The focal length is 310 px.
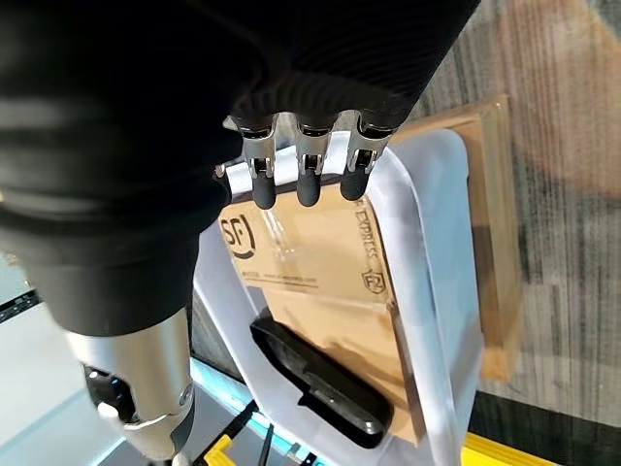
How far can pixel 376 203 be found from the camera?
189 mm

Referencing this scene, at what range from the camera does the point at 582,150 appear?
1.453 ft

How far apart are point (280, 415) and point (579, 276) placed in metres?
0.581

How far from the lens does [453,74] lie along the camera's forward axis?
49.4 centimetres

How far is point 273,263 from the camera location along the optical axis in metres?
0.371

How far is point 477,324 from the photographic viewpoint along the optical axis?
18.91 inches

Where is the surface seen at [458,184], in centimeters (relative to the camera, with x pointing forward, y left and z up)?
(37.3, -19.7, 7.6)

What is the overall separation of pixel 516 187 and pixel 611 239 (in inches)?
6.03

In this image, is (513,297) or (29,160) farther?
(513,297)

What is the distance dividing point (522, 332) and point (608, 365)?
15.4 centimetres

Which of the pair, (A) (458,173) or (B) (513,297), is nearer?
(A) (458,173)

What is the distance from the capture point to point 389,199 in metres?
0.185

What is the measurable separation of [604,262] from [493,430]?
1.680ft

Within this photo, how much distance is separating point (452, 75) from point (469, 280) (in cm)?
32.8

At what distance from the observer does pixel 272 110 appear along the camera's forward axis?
8.2 cm

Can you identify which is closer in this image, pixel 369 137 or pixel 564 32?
pixel 369 137

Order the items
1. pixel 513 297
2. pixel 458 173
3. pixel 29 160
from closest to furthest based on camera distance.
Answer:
pixel 29 160 → pixel 458 173 → pixel 513 297

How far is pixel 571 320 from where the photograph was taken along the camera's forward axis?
0.550 meters

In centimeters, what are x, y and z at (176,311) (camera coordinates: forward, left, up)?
(7.4, 2.9, -1.5)

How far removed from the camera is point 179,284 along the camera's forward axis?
70 millimetres

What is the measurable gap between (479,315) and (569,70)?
1.207 ft

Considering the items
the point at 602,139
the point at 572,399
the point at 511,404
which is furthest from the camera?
the point at 511,404

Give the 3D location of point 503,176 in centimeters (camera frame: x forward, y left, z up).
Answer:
(44.7, -30.1, 10.4)
